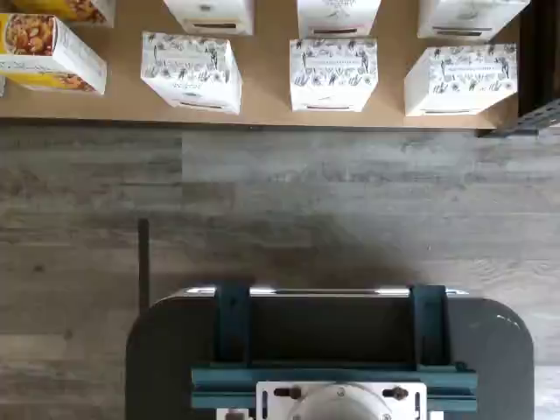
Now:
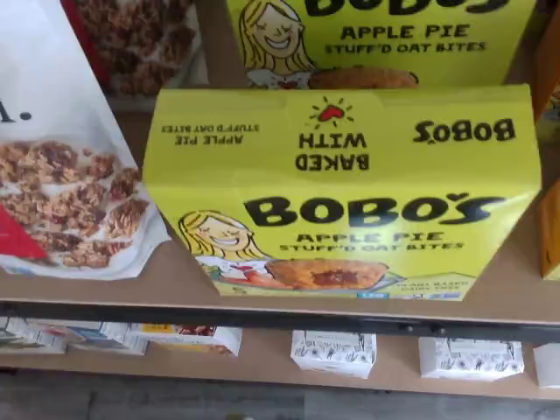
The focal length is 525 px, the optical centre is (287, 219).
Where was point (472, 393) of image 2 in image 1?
[342, 123]
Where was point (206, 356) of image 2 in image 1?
[70, 95]
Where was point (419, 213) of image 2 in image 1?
out of view
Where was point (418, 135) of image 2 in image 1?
out of view
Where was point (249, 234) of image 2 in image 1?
out of view
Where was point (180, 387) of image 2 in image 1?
[52, 131]
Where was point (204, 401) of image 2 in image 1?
[78, 144]
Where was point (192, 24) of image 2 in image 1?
out of view
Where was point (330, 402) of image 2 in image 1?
[208, 141]
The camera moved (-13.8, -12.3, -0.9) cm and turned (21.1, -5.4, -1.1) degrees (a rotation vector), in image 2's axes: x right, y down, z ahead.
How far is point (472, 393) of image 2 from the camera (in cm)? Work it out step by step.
In image 1: (342, 123)
Lens distortion: small
Corrected for the turn = (342, 123) rotated by (-21.1, 5.4, 1.1) degrees = (393, 320)
Parallax in x = 393 − 472 = -79 px
Pixels from centre = 393 − 287 = 106 px
Depth = (focal length × move right − pixels from centre × move ahead) ÷ parallax = (525 × (-13.8) − 106 × (-0.9)) ÷ (-79) = (-7245 − (-95.4)) ÷ (-79) = -7149.6 ÷ (-79) = 90.5 cm
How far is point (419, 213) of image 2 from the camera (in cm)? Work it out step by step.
In image 1: out of view, so can't triangulate
Depth ≈ 22.0 cm
